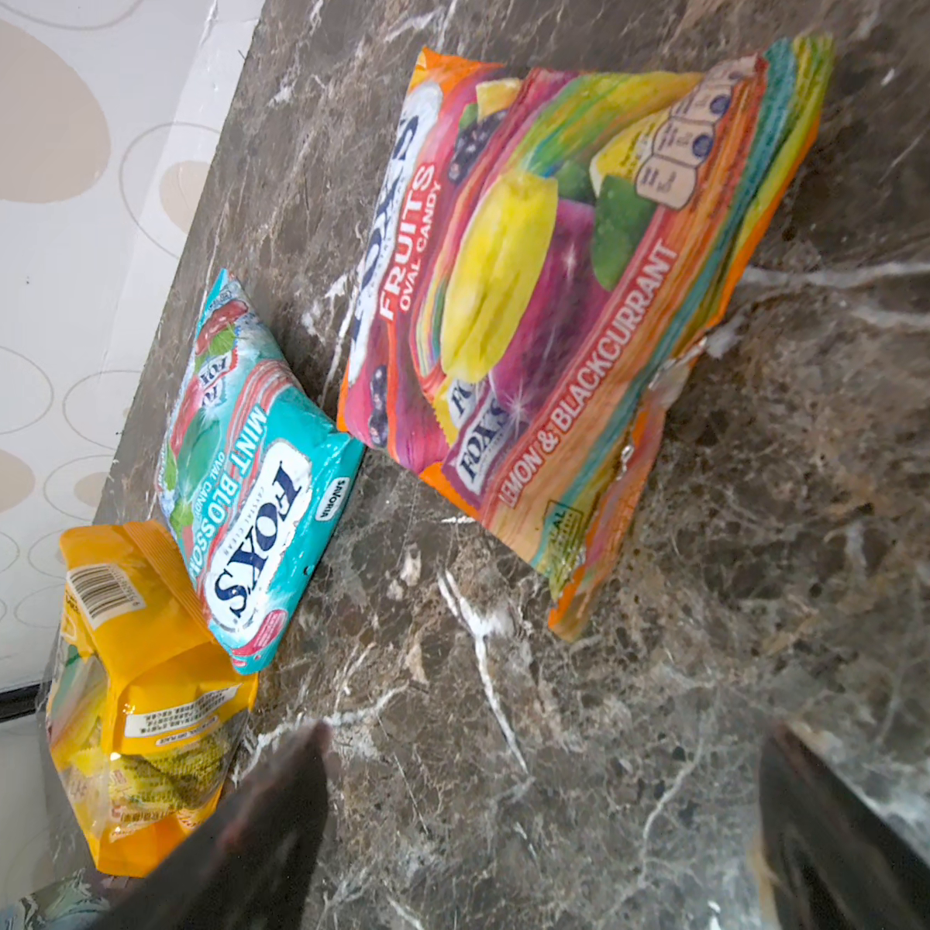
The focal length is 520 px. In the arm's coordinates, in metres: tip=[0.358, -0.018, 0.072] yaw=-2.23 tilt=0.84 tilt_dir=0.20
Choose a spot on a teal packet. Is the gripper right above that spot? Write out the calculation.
Teal packet: at (260, 463)
Spot straight below the gripper: (678, 666)
Offset right in the image: about -0.188 m
Offset up in the image: about 0.056 m
Image right, in the arm's axes = (cos(yaw), sin(yaw)) = (cos(-2.23), sin(-2.23)) = (-0.612, -0.790)
Image up, in the arm's axes = (-sin(yaw), cos(yaw)) = (0.790, -0.612)
Move = offset right * image right + offset up * image up = -0.188 * (-0.612, -0.790) + 0.056 * (0.790, -0.612) = (0.159, 0.114) m
Goal = tip + move = (0.358, -0.018) + (0.159, 0.114) = (0.517, 0.096) m
Length of the move = sqrt(0.159^2 + 0.114^2) = 0.196 m
Lined up (within 0.02 m)? 0.196 >= 0.02, so no
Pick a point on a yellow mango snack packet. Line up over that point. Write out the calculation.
Yellow mango snack packet: at (151, 699)
Spot straight below the gripper: (678, 666)
Offset right in the image: about -0.243 m
Offset up in the image: about -0.049 m
Image right, in the arm's axes = (cos(yaw), sin(yaw)) = (cos(-2.23), sin(-2.23)) = (-0.612, -0.790)
Image up, in the arm's axes = (-sin(yaw), cos(yaw)) = (0.790, -0.612)
Move = offset right * image right + offset up * image up = -0.243 * (-0.612, -0.790) + (-0.049) * (0.790, -0.612) = (0.110, 0.222) m
Goal = tip + move = (0.358, -0.018) + (0.110, 0.222) = (0.468, 0.204) m
Length of the move = sqrt(0.110^2 + 0.222^2) = 0.248 m
Lined up already (within 0.02 m)? 0.248 >= 0.02, so no
